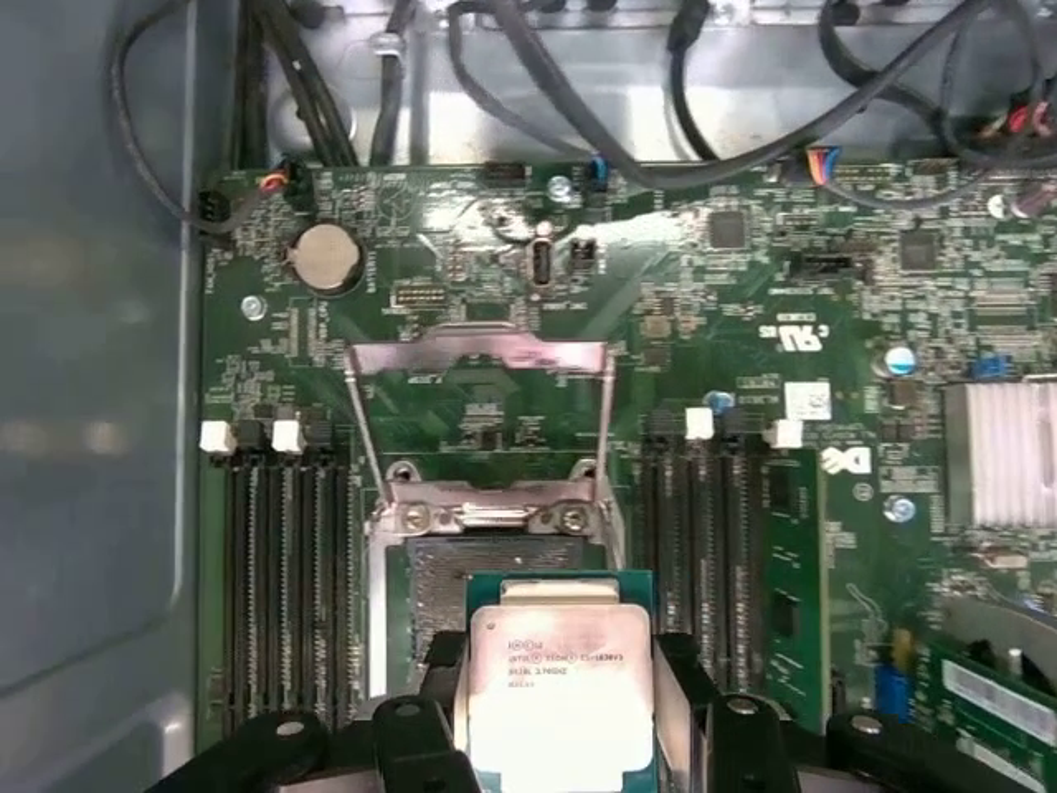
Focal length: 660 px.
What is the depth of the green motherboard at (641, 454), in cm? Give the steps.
Actual size ≈ 21.1 cm
Endpoints: (232, 454), (945, 454)
Size in pixels = 945 − 232 = 713 px
Depth = focal length × actual size ÷ size in pixels = 660 × 21.1 ÷ 713 = 19.5 cm
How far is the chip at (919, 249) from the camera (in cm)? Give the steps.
Actual size ≈ 1.3 cm
Endpoints: (919, 230), (919, 271)
Size in pixels = 271 − 230 = 41 px
Depth = focal length × actual size ÷ size in pixels = 660 × 1.3 ÷ 41 = 20.9 cm
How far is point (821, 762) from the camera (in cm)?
10.3
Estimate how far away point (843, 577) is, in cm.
19.4
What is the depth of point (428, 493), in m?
0.193
